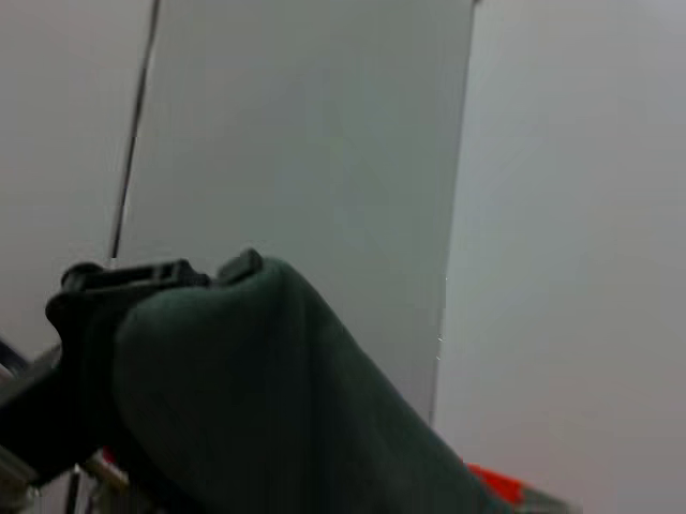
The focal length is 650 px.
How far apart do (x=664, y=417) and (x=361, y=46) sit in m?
0.544

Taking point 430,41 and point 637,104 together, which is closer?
point 637,104

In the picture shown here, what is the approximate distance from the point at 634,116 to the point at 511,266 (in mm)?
202

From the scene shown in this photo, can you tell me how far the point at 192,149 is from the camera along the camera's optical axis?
2.339 feet

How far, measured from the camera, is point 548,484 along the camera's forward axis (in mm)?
636

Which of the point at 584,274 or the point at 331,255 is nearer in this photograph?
the point at 584,274

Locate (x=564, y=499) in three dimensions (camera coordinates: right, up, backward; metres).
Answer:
(0.205, -0.230, -0.627)

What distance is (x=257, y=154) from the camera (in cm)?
74.3

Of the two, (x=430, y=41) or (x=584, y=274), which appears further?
(x=430, y=41)

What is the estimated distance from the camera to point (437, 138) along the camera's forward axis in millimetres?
851

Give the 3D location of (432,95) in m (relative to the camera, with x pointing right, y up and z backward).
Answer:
(0.108, 0.216, -0.857)

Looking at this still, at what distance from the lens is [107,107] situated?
68.4cm

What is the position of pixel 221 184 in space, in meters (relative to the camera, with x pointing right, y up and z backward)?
(-0.143, 0.083, -0.721)

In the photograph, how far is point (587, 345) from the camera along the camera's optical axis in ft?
2.067

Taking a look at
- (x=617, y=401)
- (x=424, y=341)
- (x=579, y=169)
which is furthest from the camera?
(x=424, y=341)

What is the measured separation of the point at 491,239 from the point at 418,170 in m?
0.132

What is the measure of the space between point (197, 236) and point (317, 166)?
168 millimetres

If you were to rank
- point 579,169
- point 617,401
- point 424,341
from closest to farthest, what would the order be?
1. point 617,401
2. point 579,169
3. point 424,341

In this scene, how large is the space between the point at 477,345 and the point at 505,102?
30.4cm

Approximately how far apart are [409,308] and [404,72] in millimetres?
306

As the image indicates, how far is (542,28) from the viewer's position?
0.785 m

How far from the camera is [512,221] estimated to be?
75.8 cm

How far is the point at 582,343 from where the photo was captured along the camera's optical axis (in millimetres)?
636
